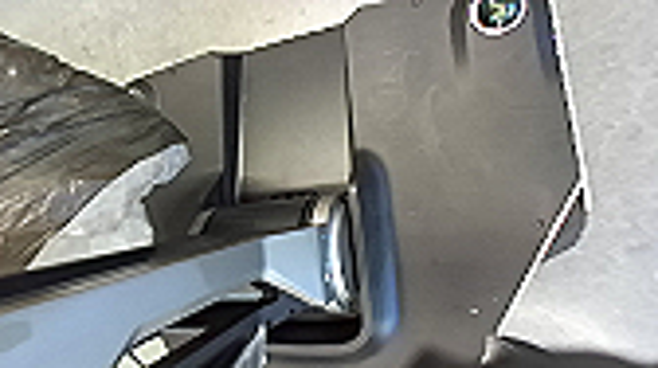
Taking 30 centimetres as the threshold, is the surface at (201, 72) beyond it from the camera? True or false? true
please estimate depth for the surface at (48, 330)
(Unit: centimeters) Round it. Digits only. 13
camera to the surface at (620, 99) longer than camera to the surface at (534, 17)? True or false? true
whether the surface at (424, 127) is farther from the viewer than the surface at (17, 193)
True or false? true
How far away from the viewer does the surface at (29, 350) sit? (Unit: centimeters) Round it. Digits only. 13
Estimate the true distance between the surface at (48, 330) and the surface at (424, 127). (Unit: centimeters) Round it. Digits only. 36
